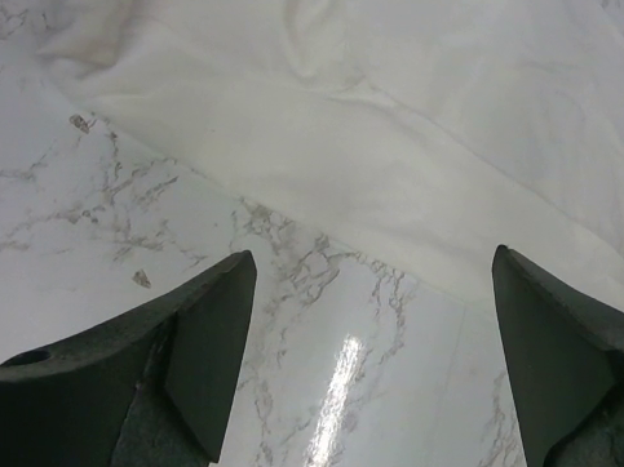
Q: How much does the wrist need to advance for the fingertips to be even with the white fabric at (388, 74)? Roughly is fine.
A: 0.22 m
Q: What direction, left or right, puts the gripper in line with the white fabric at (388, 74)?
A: right
